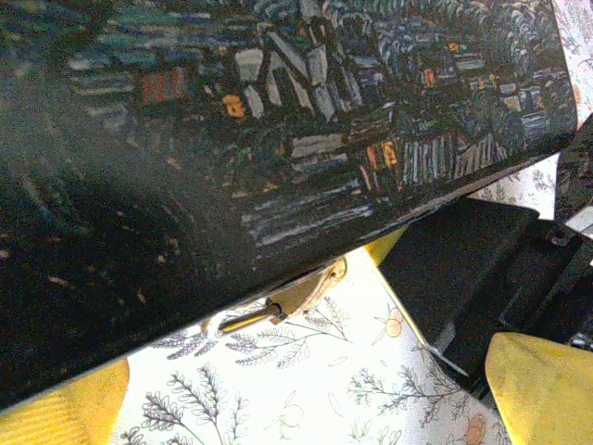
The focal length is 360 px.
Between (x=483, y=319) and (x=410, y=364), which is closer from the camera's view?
(x=483, y=319)

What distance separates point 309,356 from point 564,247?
0.105 m

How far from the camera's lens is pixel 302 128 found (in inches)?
2.38

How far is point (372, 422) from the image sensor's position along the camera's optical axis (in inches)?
6.70

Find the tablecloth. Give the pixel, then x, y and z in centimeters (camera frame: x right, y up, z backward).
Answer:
(233, 390), at (-2.5, -6.4, -13.6)

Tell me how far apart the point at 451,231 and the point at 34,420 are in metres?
0.126

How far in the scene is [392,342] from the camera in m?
0.182

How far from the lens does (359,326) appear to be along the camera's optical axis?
0.171m

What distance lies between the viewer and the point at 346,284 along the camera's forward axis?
169 millimetres

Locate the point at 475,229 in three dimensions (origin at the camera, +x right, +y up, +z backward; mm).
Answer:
(63, -2, -128)

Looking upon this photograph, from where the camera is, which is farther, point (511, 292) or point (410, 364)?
point (410, 364)

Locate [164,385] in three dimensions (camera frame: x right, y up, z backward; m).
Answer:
(-0.047, -0.056, -0.124)

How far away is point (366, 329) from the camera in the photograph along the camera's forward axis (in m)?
0.173

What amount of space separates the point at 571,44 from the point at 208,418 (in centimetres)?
42.6

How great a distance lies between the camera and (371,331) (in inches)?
6.88

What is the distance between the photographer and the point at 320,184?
6.2 cm

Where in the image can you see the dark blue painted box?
[279,121]

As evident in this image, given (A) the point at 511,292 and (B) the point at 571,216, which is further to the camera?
(B) the point at 571,216

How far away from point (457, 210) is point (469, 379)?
0.194ft

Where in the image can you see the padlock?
[279, 300]
